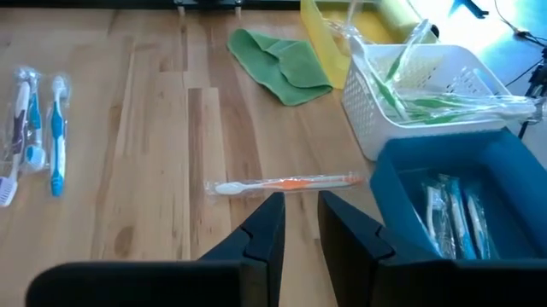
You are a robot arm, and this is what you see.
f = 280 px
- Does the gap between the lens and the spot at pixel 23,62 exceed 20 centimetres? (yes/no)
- yes
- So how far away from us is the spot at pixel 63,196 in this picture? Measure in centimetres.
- 30.1 centimetres
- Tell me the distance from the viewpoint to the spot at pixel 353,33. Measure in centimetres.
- 36.2 centimetres
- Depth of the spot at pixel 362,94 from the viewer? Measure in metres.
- 0.352 metres
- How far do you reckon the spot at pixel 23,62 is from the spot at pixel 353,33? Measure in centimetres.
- 47.7 centimetres
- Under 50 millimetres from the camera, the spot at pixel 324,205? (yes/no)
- no
